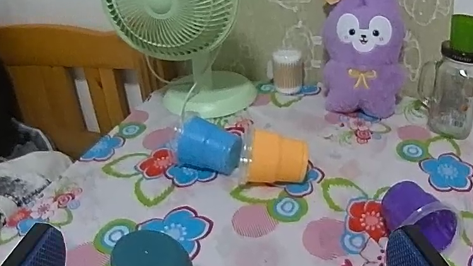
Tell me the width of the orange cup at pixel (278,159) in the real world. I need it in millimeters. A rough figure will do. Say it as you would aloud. seventy-four millimetres
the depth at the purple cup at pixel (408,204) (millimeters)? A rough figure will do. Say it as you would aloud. three hundred forty-seven millimetres
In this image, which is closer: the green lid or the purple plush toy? the green lid
